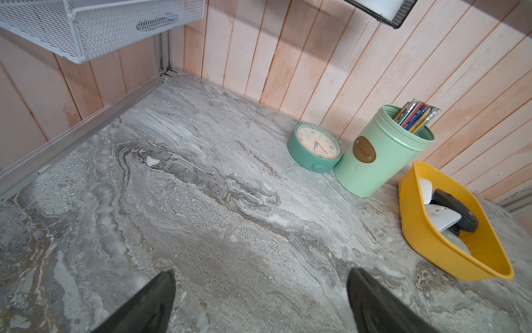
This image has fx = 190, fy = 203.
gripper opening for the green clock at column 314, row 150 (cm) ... 11.3
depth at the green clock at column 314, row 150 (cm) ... 40.1
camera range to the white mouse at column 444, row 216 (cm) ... 35.8
